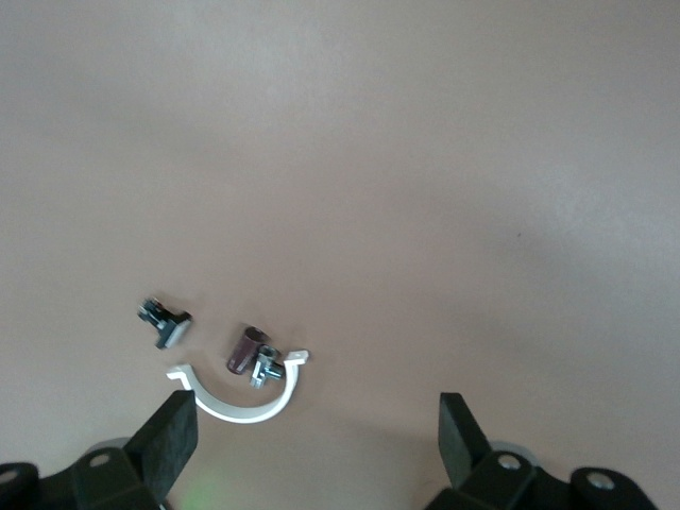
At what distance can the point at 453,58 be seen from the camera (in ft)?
1.414

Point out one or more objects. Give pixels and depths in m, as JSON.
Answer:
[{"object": "white curved clip", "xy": [242, 414], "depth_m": 0.577}]

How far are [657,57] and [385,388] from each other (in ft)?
1.574

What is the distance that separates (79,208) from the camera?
528 mm

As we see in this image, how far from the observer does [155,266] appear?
1.774ft

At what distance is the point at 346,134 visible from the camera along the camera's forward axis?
46.6 cm

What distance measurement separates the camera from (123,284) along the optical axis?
55.4 cm

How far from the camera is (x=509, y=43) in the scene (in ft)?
1.382

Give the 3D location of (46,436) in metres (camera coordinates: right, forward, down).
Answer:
(-0.472, 0.649, 0.281)

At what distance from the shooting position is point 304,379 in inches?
22.30

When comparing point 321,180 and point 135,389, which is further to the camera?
point 135,389

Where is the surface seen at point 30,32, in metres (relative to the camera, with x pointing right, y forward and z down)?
(-0.359, 0.470, -0.260)

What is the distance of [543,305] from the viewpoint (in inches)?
19.66

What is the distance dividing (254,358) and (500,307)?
0.325m

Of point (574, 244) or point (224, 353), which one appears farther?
point (224, 353)

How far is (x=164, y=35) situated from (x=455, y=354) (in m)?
0.512

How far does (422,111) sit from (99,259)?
455 millimetres

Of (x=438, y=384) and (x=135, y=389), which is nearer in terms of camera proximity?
(x=438, y=384)
